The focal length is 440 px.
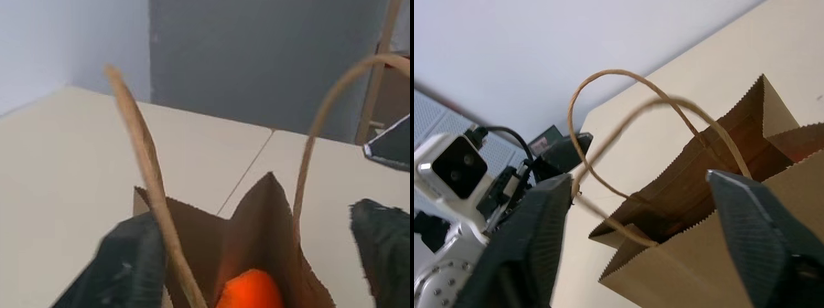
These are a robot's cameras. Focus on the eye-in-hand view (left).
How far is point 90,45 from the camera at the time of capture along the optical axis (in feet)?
2.628

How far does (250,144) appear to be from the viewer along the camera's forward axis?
0.608 metres

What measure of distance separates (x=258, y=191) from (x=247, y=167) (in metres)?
0.336

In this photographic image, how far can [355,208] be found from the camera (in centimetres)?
10.0

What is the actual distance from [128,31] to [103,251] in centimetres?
84.4

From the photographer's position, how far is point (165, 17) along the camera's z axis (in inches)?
35.97

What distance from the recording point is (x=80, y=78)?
798 millimetres

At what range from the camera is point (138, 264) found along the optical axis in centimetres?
7.4

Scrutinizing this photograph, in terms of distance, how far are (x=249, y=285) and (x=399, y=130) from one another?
11.6cm

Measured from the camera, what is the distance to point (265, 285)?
0.730 feet

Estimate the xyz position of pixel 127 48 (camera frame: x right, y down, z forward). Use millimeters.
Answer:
(-151, -207, 883)

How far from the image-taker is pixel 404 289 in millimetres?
72

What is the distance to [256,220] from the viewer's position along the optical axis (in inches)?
8.87

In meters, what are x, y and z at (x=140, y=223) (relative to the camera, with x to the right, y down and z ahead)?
(-0.013, 0.014, 0.088)

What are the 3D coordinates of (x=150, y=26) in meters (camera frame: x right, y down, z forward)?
(-0.111, -0.261, 0.927)
